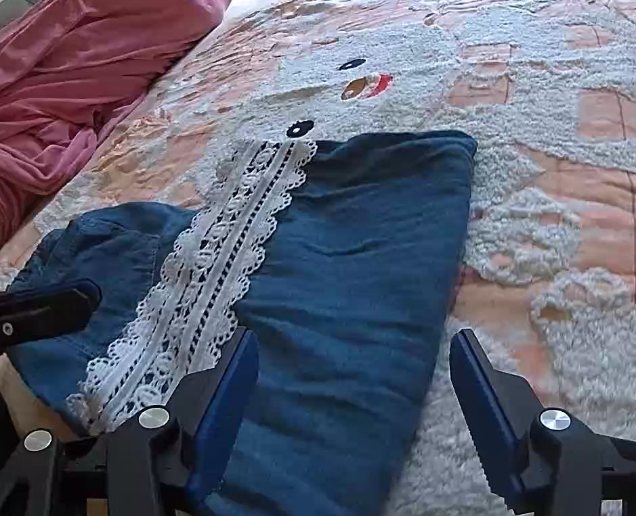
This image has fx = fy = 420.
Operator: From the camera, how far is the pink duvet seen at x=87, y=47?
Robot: about 27.3 inches
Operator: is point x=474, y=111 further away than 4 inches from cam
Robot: yes
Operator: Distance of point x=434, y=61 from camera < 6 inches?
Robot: no
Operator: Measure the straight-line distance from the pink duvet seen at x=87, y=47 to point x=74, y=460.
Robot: about 35.3 inches
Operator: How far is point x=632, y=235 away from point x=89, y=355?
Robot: about 12.4 inches
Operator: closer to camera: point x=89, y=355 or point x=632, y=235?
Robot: point x=632, y=235
